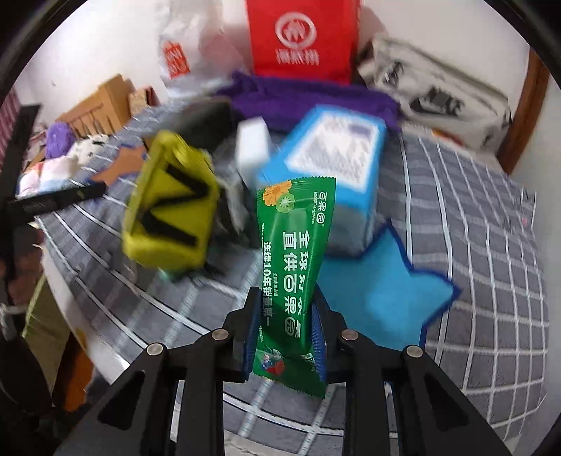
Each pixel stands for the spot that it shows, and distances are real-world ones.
- d(pixel (355, 307), pixel (252, 376)): 94 mm.
- d(pixel (178, 201), pixel (100, 263)): 149 mm.
- d(pixel (145, 247), pixel (216, 234)): 80 mm.
- pixel (145, 247) z-depth: 127 mm.
- camera depth of pixel (178, 201): 156 mm.
- distance camera to pixel (252, 376): 131 mm.
- pixel (318, 334) z distance from camera: 86 mm.
